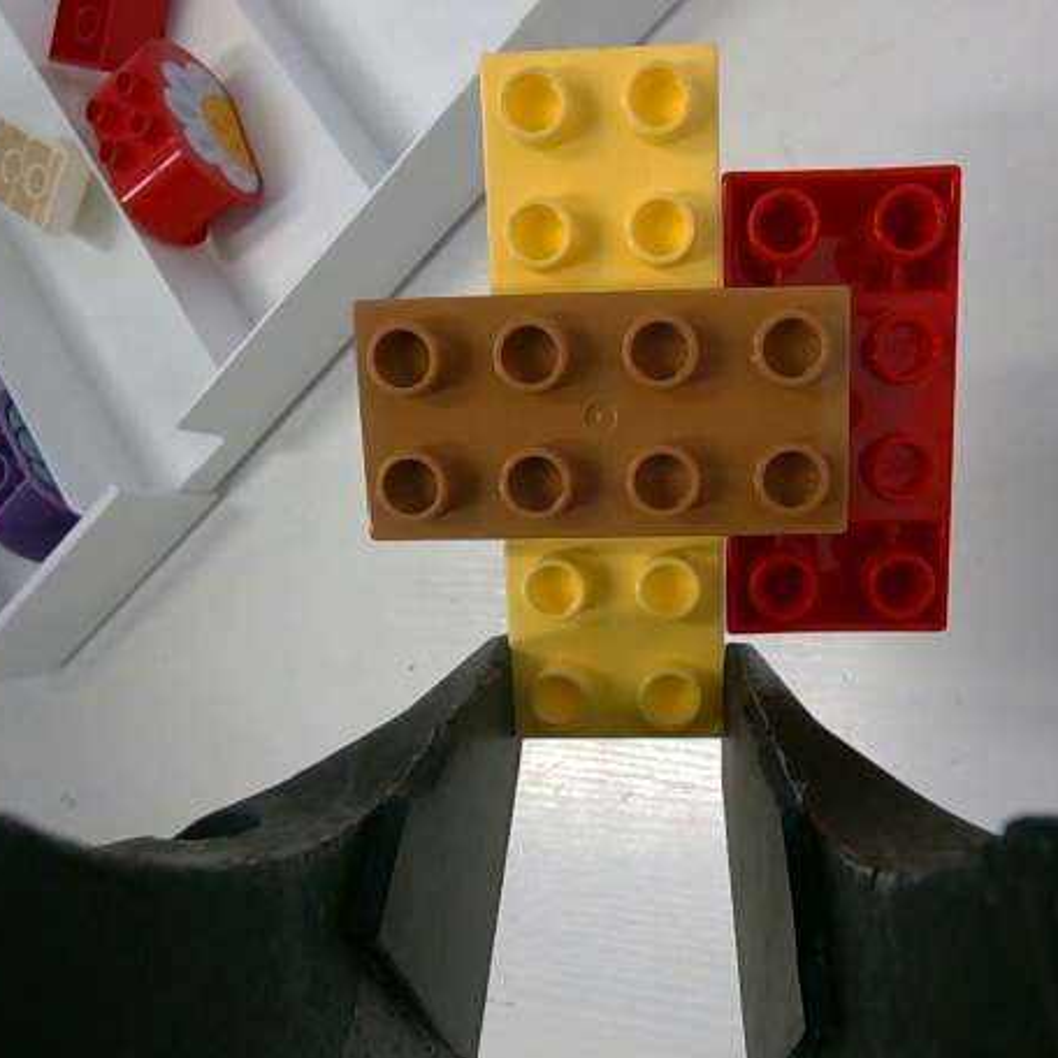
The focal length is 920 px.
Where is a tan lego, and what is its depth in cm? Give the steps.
Position in the image: (639, 411)
Endpoints: (362, 419), (847, 409)
Apparent size = sqrt((847 - 362)^2 + (419 - 409)^2) = 485 px
True size ≈ 6.1 cm
Distance = focal length * true size / apparent size = 920 * 6.1 / 485 = 11.6 cm
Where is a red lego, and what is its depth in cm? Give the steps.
Position in the image: (179, 163)
Endpoints: (116, 74), (222, 209)
Apparent size = sqrt((222 - 116)^2 + (209 - 74)^2) = 172 px
True size ≈ 5.5 cm
Distance = focal length * true size / apparent size = 920 * 5.5 / 172 = 29.4 cm
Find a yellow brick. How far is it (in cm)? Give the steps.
Position in the image: (618, 620)
Endpoints: (511, 638), (722, 638)
Apparent size = 722 - 511 = 211 px
True size ≈ 3.1 cm
Distance = focal length * true size / apparent size = 920 * 3.1 / 211 = 13.5 cm
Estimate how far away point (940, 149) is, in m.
0.244
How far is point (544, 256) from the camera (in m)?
0.121
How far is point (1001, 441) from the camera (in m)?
0.240
